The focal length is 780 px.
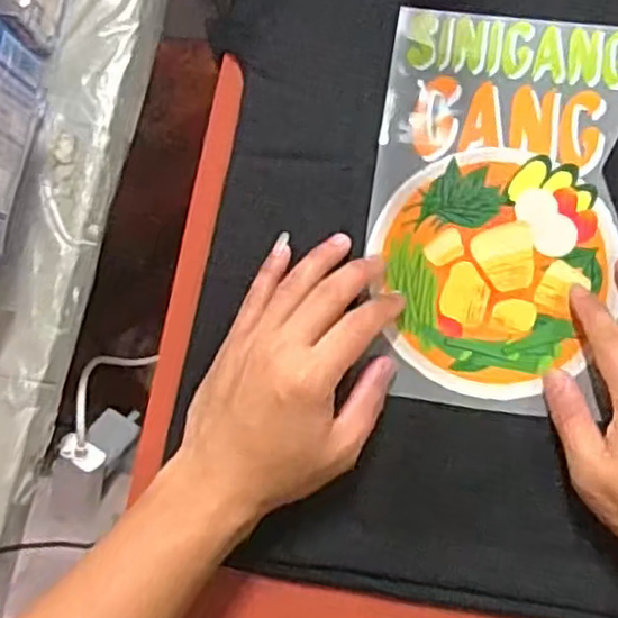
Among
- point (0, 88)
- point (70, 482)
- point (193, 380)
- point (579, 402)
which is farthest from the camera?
point (70, 482)

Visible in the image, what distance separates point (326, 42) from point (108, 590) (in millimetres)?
349

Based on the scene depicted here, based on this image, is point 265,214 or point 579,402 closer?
point 579,402

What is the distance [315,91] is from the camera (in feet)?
1.659

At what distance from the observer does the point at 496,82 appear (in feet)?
1.611

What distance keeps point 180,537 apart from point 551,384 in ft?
0.714

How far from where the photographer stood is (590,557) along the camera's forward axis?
44.7 centimetres

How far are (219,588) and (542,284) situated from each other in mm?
258

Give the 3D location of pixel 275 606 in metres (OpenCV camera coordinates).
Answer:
(-0.017, 0.168, 0.480)

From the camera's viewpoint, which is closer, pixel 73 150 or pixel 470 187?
pixel 470 187

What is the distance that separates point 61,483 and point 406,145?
1.565 feet

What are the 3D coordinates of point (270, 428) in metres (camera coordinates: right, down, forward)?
(-0.019, 0.061, 0.426)

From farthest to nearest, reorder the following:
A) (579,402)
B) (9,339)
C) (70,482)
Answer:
1. (70,482)
2. (9,339)
3. (579,402)

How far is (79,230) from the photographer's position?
0.657 metres

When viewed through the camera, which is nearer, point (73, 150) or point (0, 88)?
point (0, 88)

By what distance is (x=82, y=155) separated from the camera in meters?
0.661

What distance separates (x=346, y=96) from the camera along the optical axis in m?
0.503

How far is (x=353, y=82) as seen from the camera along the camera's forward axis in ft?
1.659

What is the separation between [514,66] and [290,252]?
0.193 meters

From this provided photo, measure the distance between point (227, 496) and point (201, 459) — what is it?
0.98 inches

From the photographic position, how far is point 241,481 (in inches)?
16.90

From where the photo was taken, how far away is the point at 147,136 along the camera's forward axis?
2.388 ft

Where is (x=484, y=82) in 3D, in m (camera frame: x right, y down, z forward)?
(0.117, -0.151, 0.492)
